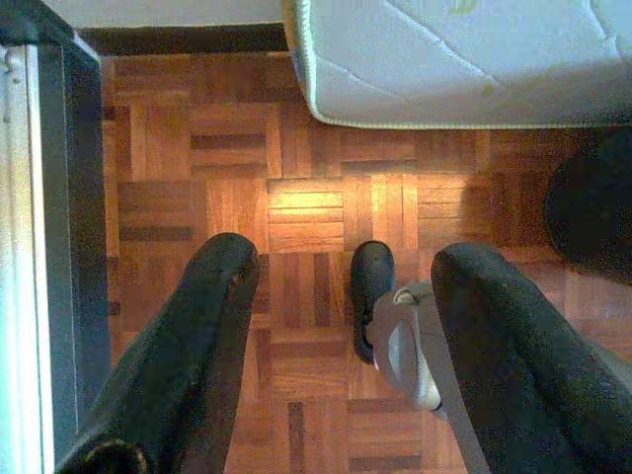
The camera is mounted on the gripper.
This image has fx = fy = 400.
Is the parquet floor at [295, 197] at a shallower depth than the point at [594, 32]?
no
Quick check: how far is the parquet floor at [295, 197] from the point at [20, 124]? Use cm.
The distance is about 37.9 centimetres.
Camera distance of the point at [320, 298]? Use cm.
Looks like 65.0 centimetres.
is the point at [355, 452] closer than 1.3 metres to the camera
yes
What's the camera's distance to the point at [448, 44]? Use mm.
I'd say 328 millimetres.
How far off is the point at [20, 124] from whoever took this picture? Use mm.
I'd estimate 513 millimetres.
